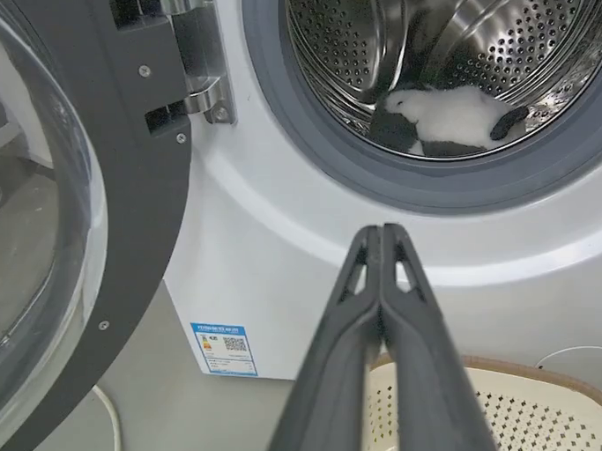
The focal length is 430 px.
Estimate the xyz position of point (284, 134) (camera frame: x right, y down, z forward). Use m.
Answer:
(-0.016, -0.083, 0.396)

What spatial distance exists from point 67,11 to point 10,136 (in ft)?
0.255

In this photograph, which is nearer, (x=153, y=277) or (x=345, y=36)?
(x=153, y=277)

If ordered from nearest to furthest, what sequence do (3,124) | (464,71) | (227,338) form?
(3,124) < (227,338) < (464,71)

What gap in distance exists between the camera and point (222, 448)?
1.915 feet

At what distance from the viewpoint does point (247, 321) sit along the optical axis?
1.773 feet

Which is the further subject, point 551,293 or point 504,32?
point 504,32

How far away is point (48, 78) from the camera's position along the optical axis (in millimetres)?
269

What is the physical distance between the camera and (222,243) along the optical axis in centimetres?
46.7

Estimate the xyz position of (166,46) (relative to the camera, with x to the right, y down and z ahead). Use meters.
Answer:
(-0.093, -0.125, 0.311)

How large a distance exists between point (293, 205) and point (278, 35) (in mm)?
165

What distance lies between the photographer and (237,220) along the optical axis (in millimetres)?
443

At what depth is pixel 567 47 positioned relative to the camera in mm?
594

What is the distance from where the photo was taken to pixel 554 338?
1.488 ft

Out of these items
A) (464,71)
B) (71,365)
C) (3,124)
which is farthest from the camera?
(464,71)

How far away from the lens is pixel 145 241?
0.359 meters

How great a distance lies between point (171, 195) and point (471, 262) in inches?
11.53

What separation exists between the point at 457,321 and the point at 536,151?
0.669 feet

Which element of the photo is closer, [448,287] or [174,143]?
[174,143]

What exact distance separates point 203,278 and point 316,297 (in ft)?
0.419

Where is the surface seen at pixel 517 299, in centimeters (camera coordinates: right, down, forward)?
(22.7, 8.0, 42.9)

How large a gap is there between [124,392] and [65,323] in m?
0.467

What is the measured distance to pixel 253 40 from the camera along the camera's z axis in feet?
1.132
